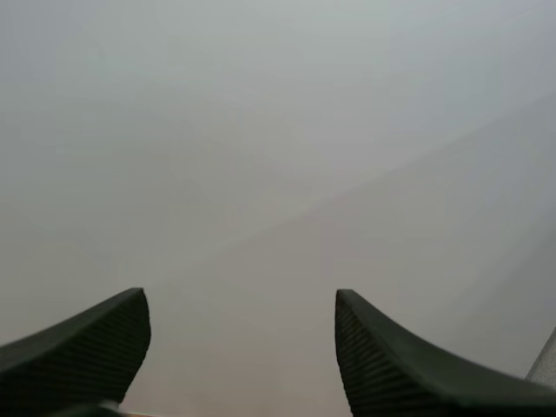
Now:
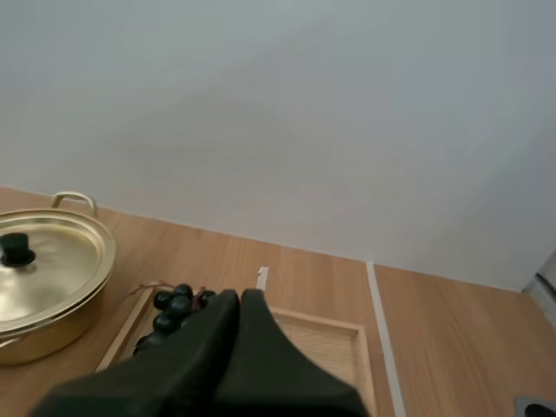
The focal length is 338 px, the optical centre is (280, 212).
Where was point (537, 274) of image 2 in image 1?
out of view
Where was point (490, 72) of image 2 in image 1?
[410, 277]
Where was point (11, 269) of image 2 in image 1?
out of view
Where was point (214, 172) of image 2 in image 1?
[155, 365]
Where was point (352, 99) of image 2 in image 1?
[285, 302]
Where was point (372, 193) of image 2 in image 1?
[316, 376]
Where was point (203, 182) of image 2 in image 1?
[145, 374]
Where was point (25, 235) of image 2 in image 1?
out of view
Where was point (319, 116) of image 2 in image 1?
[255, 317]
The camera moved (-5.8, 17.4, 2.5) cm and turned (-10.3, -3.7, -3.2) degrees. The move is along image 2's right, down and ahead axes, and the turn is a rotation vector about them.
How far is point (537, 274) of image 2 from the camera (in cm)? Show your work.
In image 1: out of view, so can't triangulate
Depth by eye ≈ 53.3 cm
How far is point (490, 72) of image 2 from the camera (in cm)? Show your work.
In image 1: (410, 277)
Lens distortion: small
With the camera's turn undone = (410, 277) rotated by (10.3, 3.7, 3.2) degrees = (431, 224)
Disparity in y = 224 - 72 = 152 px
Pixels from centre = 224 - 212 = 12 px
Depth = (focal length * move down - pixels from centre * move ahead) / disparity = (338 * 17.4 - 12 * 2.5) / 152 = (5881.2 - 30) / 152 = 5851.2 / 152 = 38.5 cm
